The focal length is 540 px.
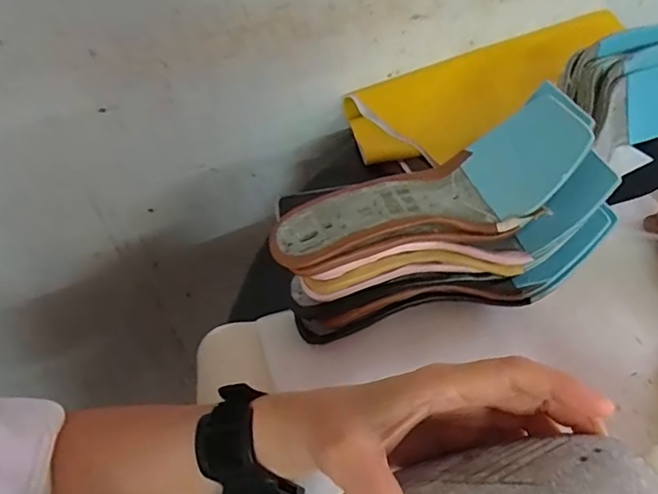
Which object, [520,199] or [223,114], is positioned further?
[223,114]

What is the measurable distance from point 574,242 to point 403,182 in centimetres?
12.9

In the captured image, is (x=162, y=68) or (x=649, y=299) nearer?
(x=649, y=299)

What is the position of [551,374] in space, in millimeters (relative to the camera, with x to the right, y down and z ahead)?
(92, 53, 213)

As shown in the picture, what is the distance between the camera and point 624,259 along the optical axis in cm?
41.9

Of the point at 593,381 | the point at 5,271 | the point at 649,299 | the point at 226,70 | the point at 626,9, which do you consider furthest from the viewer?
the point at 626,9

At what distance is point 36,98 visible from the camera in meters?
0.513

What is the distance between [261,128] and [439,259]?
316 mm

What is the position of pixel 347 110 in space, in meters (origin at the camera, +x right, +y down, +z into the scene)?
(0.023, -0.151, 0.614)

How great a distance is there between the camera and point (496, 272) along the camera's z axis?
37.9 cm

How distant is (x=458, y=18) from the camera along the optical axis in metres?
0.597

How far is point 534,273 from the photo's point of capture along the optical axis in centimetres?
37.3

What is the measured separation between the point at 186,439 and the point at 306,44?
0.408 metres

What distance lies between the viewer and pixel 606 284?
1.336 ft

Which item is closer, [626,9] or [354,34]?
[354,34]

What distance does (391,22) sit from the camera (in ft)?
1.919

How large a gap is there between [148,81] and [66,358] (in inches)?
14.28

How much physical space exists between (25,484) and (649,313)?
1.382 ft

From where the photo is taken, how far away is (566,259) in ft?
1.189

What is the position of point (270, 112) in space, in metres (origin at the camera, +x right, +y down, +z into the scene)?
(-0.060, -0.146, 0.612)

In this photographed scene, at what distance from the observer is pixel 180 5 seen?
49.8cm

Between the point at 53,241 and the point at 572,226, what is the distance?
52.0cm

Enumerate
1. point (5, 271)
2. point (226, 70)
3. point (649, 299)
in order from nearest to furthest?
point (649, 299) → point (226, 70) → point (5, 271)
